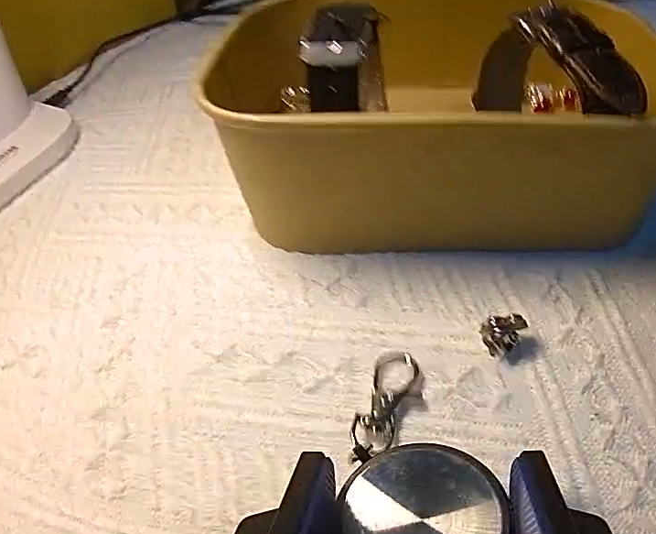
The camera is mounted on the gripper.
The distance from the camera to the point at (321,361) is 15.7 cm.
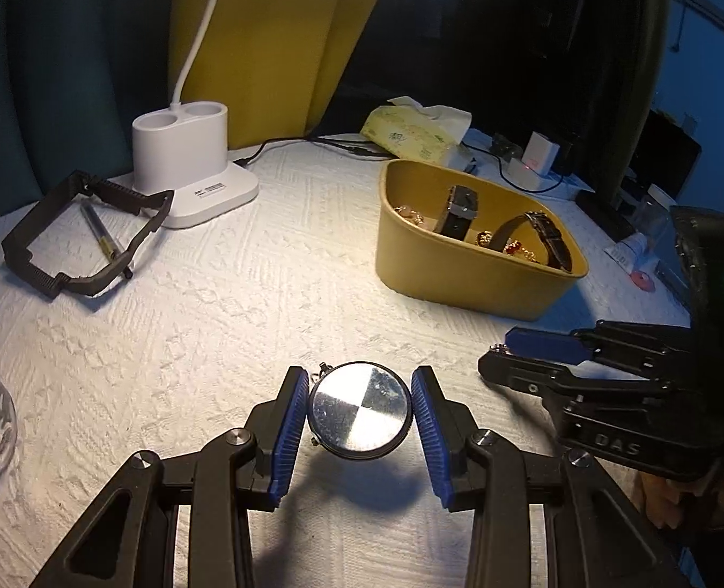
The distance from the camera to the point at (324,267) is 22.6 cm.
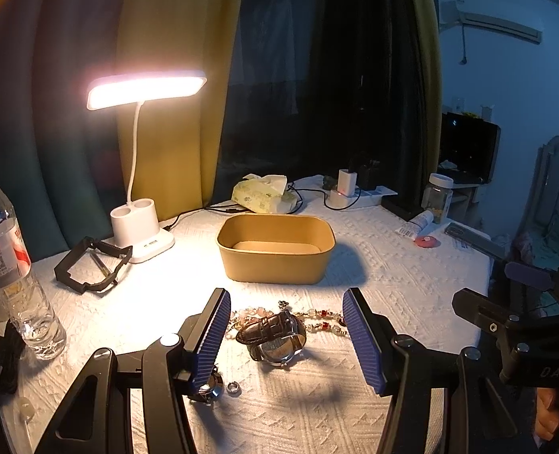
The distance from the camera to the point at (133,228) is 37.2 cm.
